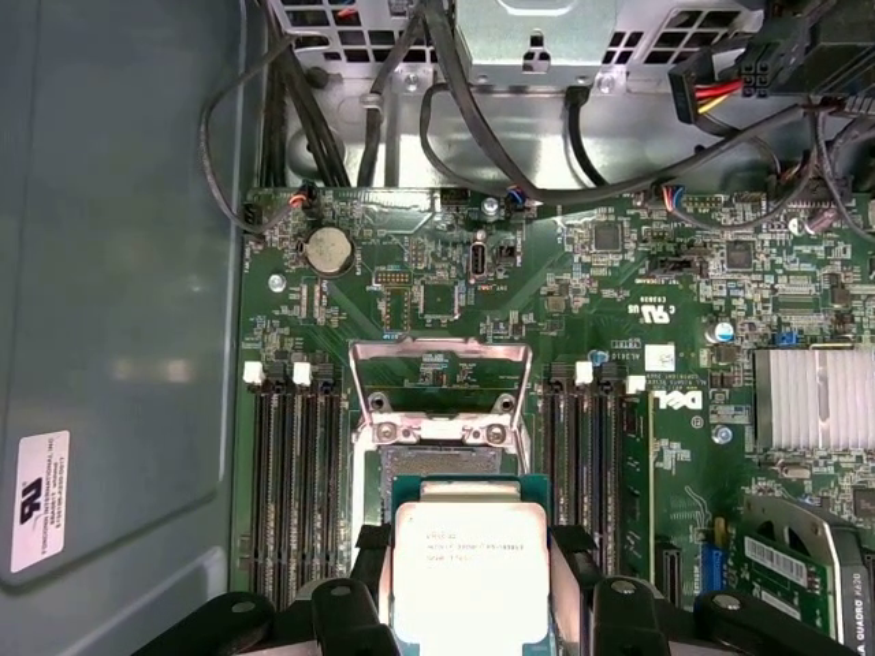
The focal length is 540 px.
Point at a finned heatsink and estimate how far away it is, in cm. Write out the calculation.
Pixel: (815, 395)
Opposite edges: (814, 350), (814, 448)
Apparent size = 448 - 350 = 98 px
Actual size ≈ 4.1 cm
Distance = focal length × actual size / apparent size = 540 × 4.1 / 98 = 22.6 cm
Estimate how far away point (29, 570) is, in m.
0.124
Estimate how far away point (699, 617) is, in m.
0.100
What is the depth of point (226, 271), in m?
0.231
